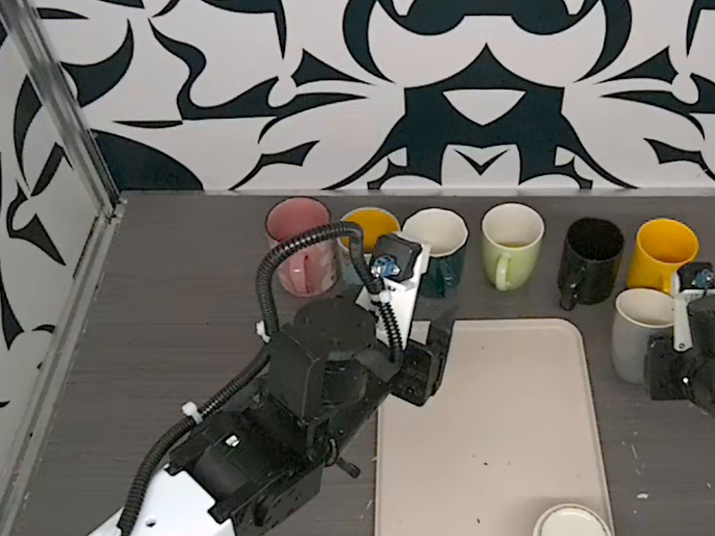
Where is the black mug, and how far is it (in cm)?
(590, 255), 104.1 cm
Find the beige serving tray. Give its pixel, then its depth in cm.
(463, 482), 93.2 cm
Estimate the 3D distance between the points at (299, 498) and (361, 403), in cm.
8.4
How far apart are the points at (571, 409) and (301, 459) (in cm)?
50.4
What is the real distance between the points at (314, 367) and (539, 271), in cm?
62.9
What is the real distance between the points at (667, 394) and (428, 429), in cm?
29.5
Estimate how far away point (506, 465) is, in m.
0.946
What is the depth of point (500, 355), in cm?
104.2
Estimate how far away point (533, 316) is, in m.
1.093
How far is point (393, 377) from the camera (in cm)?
63.7
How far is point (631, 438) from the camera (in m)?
0.977
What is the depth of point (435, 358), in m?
0.640
